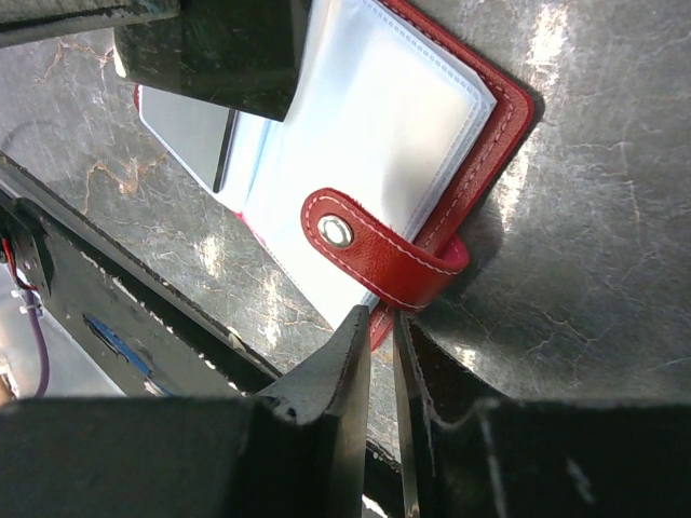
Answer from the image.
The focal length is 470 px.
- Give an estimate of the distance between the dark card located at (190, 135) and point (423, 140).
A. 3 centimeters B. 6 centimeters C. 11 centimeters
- C
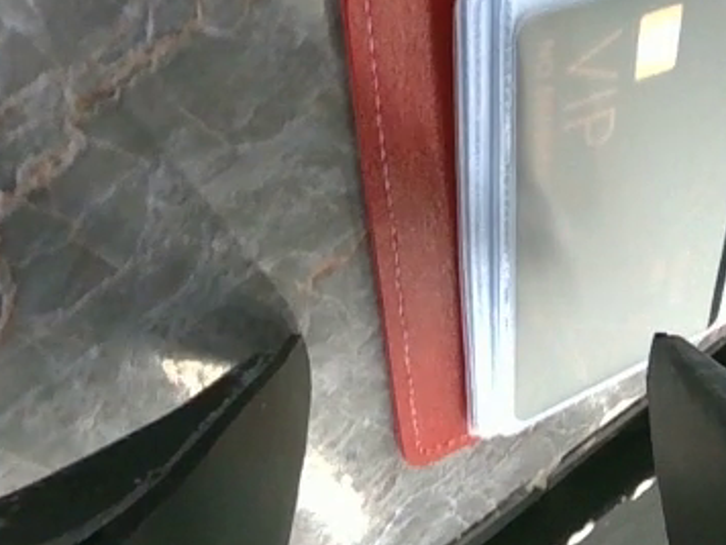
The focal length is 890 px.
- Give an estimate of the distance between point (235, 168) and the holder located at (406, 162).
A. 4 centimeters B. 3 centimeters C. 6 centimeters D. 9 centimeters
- B
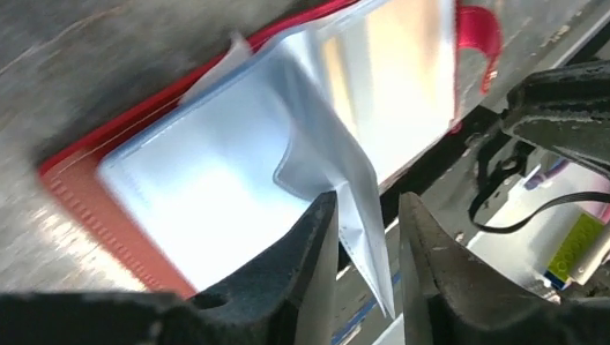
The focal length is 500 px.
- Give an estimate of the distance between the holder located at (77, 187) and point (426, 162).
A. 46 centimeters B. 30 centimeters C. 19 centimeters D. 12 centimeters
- C
